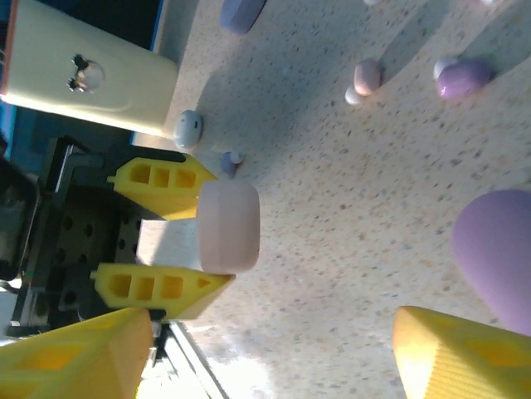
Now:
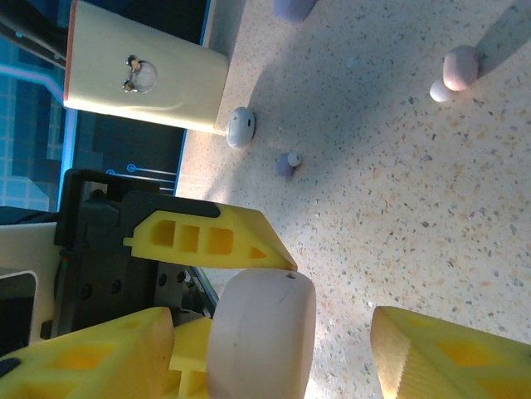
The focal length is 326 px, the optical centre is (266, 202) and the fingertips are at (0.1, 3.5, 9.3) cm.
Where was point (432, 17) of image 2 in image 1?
[348, 36]
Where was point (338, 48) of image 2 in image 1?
[276, 58]
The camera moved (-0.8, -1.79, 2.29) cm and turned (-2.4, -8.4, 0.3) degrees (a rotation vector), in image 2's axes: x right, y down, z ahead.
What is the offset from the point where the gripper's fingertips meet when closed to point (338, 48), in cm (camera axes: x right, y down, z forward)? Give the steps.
Match in image 1: (276, 58)
Lens distortion: small, but the shift is too small to rely on once the turn is undone
Depth ≈ 25.8 cm
Right of the camera ≈ 5.8 cm
Down from the camera ≈ -12.3 cm
From the fingertips = (right, down, depth) − fingertips = (5.8, -12.3, 25.8) − (0.1, 3.5, 9.3) = (5.7, -15.8, 16.5) cm
Is that point where the fingertips would close? no
